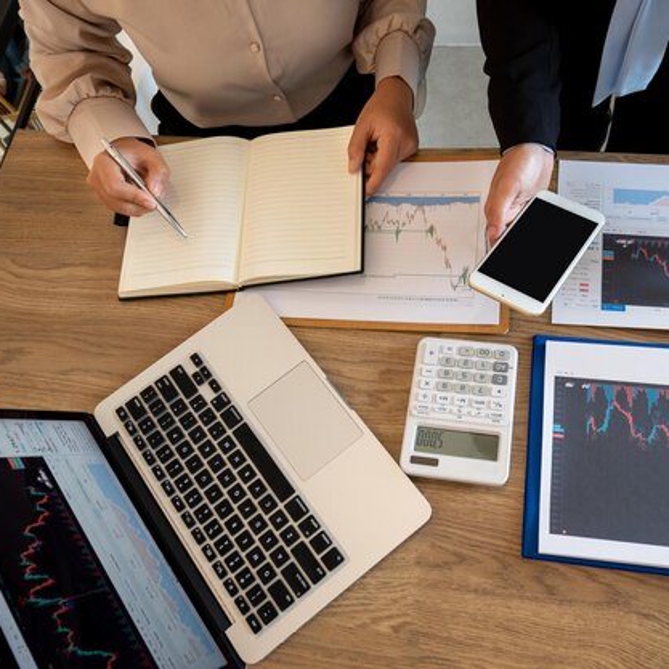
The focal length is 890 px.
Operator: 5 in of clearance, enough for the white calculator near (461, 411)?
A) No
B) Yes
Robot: B) Yes
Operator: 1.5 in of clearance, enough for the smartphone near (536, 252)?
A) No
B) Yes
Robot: A) No
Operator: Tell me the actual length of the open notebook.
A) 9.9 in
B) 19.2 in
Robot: A) 9.9 in
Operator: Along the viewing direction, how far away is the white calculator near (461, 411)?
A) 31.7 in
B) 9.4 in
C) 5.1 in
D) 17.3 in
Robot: A) 31.7 in
